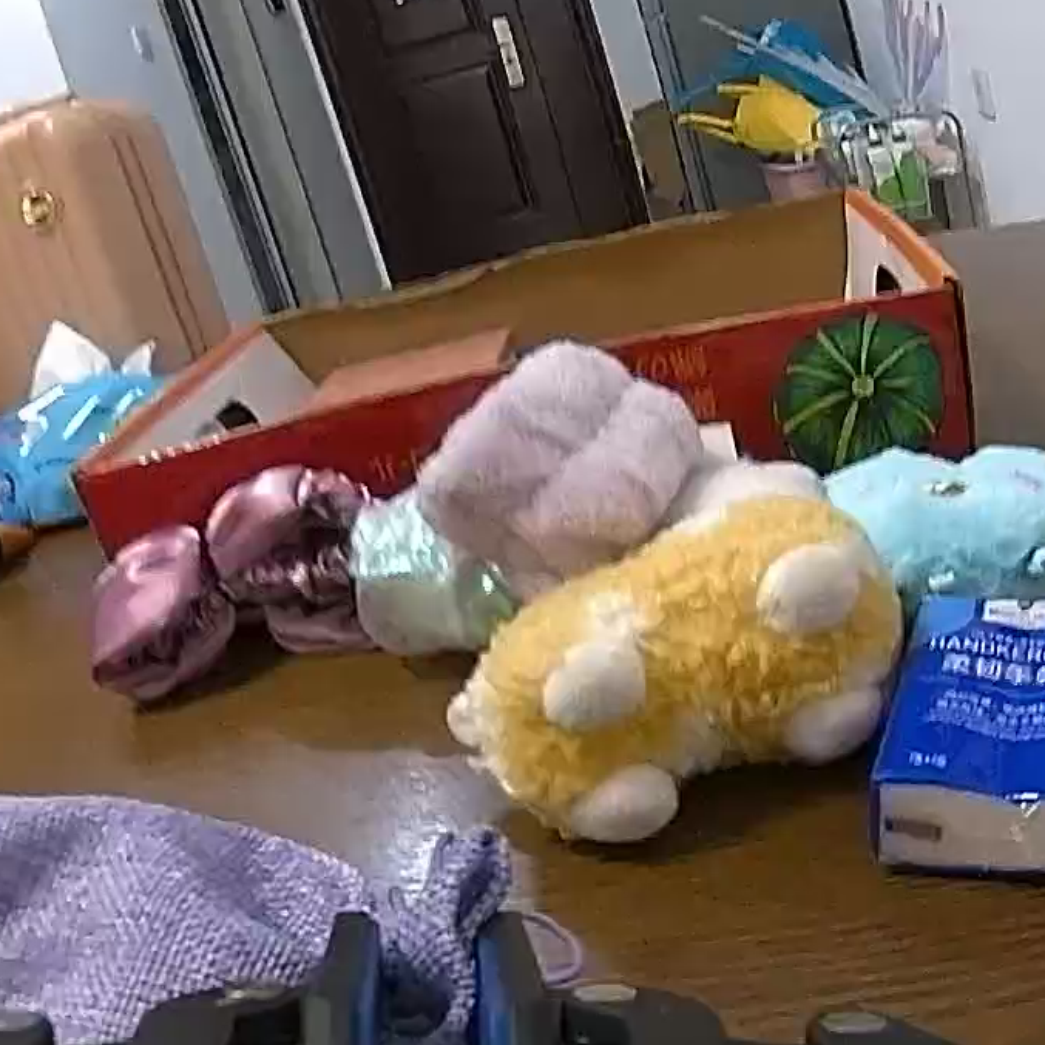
Should the operator aim the camera further right or left to frame the small blue tissue pack near column 1002, row 771 in the middle?
right
If the small blue tissue pack near column 1002, row 771 stays put and the yellow plush toy near column 752, row 632 is nudged sideways toward it, is the yellow plush toy near column 752, row 632 nudged left or right?
right
